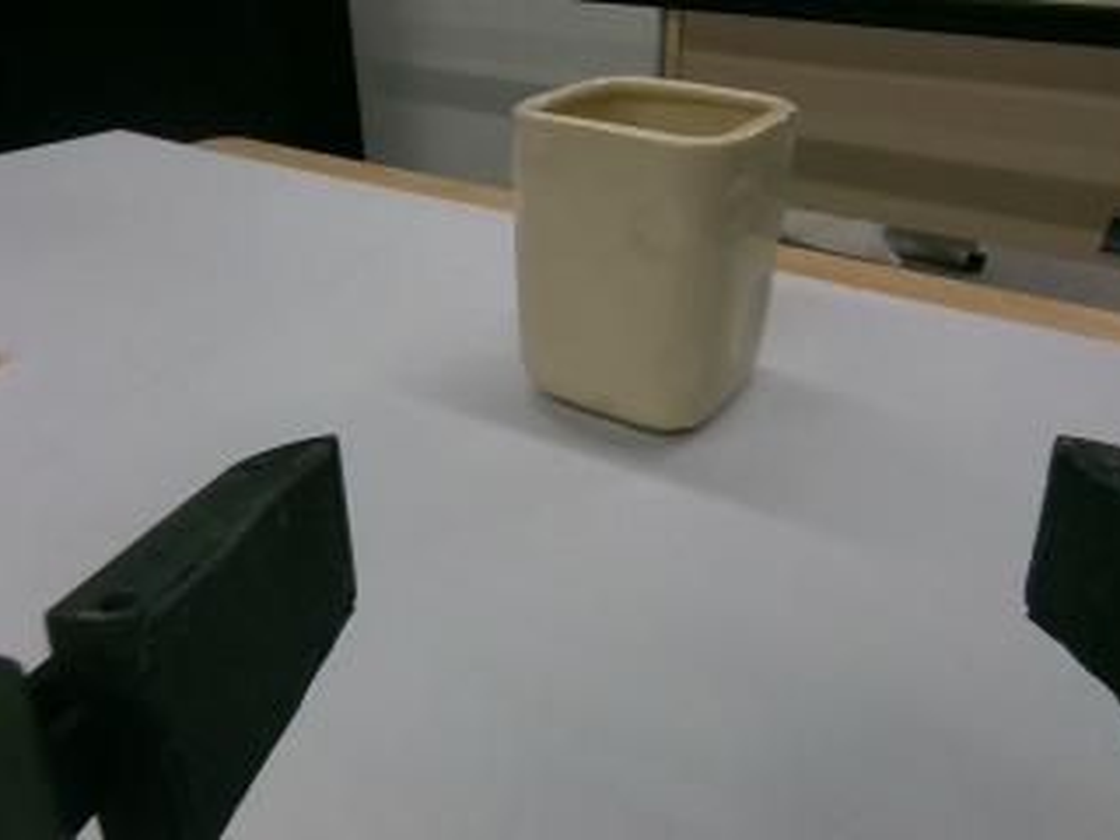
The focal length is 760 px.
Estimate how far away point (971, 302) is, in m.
0.431
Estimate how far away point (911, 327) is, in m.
0.369
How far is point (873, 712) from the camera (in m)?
0.186
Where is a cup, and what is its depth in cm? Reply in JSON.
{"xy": [652, 155], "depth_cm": 22.3}
